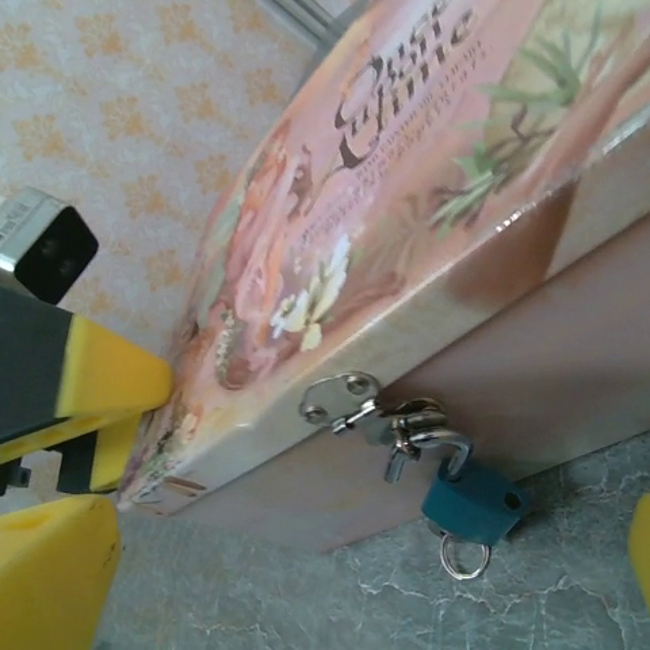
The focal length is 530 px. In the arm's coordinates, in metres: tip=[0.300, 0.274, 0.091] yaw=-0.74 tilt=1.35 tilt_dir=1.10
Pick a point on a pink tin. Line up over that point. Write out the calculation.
Pink tin: at (379, 175)
Spot straight below the gripper: (606, 602)
Error right in the image: about 0.018 m, after correcting for the viewing angle (in raw pixels, the point is left of the landing spot)
Error up in the image: about 0.078 m
Image right, in the arm's axes = (cos(yaw), sin(yaw)) = (cos(-0.74), sin(-0.74)) = (0.738, -0.674)
Image up, in the arm's axes = (-sin(yaw), cos(yaw)) = (0.674, 0.738)
Move = error right * image right + error up * image up = 0.018 * (0.738, -0.674) + 0.078 * (0.674, 0.738) = (0.066, 0.045) m
New position = tip + move = (0.300, 0.274) + (0.066, 0.045) = (0.366, 0.319) m
Distance to move = sqrt(0.066^2 + 0.045^2) = 0.080 m
Already lined up (within 0.02 m)? 0.080 >= 0.02, so no
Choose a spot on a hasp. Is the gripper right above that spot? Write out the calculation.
Hasp: at (340, 398)
Spot straight below the gripper: (606, 602)
Error right in the image: about -0.009 m
Error up in the image: about 0.031 m
Image right, in the arm's axes = (cos(yaw), sin(yaw)) = (cos(-0.74), sin(-0.74)) = (0.738, -0.674)
Image up, in the arm's axes = (-sin(yaw), cos(yaw)) = (0.674, 0.738)
Move = error right * image right + error up * image up = -0.009 * (0.738, -0.674) + 0.031 * (0.674, 0.738) = (0.014, 0.029) m
New position = tip + move = (0.300, 0.274) + (0.014, 0.029) = (0.314, 0.303) m
Distance to move = sqrt(0.014^2 + 0.029^2) = 0.032 m
Lined up (within 0.02 m)? 0.032 >= 0.02, so no
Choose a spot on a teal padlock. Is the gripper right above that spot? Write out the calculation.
Teal padlock: at (474, 503)
Spot straight below the gripper: (606, 602)
Error right in the image: about -0.016 m
Error up in the image: about 0.023 m
Image right, in the arm's axes = (cos(yaw), sin(yaw)) = (cos(-0.74), sin(-0.74)) = (0.738, -0.674)
Image up, in the arm's axes = (-sin(yaw), cos(yaw)) = (0.674, 0.738)
Move = error right * image right + error up * image up = -0.016 * (0.738, -0.674) + 0.023 * (0.674, 0.738) = (0.004, 0.028) m
New position = tip + move = (0.300, 0.274) + (0.004, 0.028) = (0.304, 0.302) m
Distance to move = sqrt(0.004^2 + 0.028^2) = 0.028 m
Lined up (within 0.02 m)? 0.028 >= 0.02, so no
